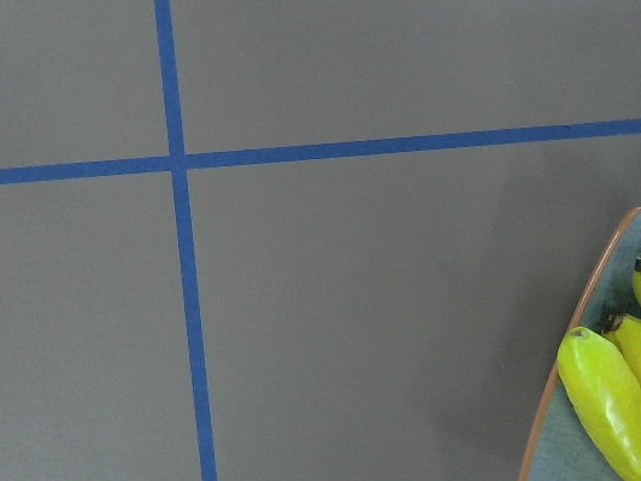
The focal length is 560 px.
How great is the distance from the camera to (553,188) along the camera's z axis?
387 millimetres

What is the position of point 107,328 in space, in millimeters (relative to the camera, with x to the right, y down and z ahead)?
(-142, 59, 381)

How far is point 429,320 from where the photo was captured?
389 mm

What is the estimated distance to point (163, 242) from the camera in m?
0.378

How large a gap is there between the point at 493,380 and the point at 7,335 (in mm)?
331

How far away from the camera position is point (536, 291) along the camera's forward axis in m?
0.391

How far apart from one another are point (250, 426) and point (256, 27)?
27.0cm

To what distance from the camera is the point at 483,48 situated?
379 mm

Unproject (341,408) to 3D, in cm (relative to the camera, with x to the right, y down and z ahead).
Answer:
(1.5, 11.6, 39.1)

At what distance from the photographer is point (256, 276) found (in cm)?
38.2

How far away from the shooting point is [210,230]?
1.244 ft

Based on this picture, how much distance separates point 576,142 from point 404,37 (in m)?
0.141

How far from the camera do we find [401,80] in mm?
378

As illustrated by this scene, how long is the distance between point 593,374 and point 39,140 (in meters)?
0.369

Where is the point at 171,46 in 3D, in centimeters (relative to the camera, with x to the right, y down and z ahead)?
(-9.8, -12.8, 37.0)

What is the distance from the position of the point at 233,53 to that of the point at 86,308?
19.6cm

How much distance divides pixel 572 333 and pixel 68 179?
1.069ft

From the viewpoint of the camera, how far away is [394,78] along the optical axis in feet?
1.238
